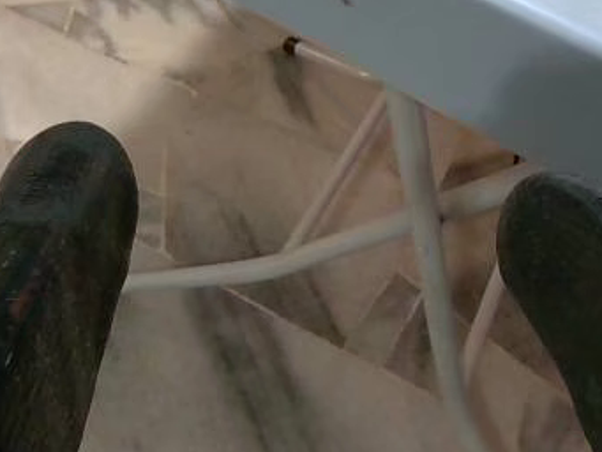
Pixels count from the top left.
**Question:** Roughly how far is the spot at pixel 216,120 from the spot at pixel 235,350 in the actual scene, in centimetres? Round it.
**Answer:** 34 centimetres.

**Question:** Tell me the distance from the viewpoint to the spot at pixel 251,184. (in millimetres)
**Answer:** 993 millimetres.

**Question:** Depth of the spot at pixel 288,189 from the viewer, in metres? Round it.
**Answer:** 1.00 metres.

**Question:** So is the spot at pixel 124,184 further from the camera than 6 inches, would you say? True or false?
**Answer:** False.

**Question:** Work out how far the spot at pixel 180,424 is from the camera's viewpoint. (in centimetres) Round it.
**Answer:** 86 centimetres.

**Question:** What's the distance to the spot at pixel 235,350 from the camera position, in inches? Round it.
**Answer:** 35 inches.

